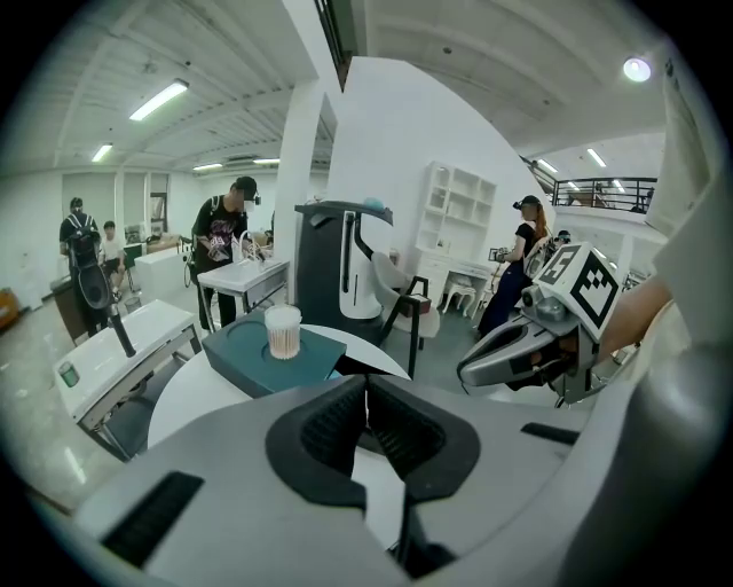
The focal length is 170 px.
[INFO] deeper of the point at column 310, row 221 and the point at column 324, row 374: The point at column 310, row 221
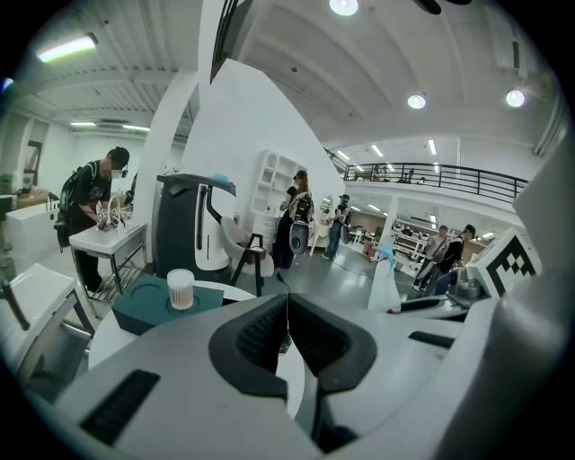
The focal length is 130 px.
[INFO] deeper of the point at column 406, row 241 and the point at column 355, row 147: The point at column 355, row 147
